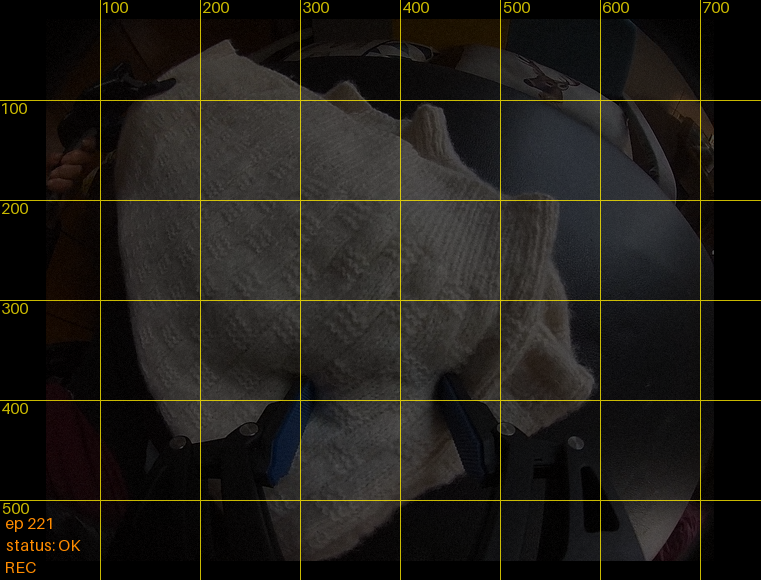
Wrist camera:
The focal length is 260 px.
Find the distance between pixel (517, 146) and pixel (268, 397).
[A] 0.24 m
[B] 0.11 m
[A] 0.24 m
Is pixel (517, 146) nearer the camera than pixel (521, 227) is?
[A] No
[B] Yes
[A] No
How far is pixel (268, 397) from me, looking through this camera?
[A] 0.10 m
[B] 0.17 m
[A] 0.10 m
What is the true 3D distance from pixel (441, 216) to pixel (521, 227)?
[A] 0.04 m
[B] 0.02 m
[A] 0.04 m
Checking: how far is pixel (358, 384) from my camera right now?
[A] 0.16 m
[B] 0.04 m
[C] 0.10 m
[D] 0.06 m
[C] 0.10 m
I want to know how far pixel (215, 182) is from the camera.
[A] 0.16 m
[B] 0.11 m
[B] 0.11 m
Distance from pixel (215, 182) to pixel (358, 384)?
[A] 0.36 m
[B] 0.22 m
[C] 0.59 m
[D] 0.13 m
[D] 0.13 m
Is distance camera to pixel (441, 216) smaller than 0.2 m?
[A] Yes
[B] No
[A] Yes
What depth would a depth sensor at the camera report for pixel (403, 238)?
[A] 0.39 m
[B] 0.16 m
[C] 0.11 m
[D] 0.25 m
[C] 0.11 m
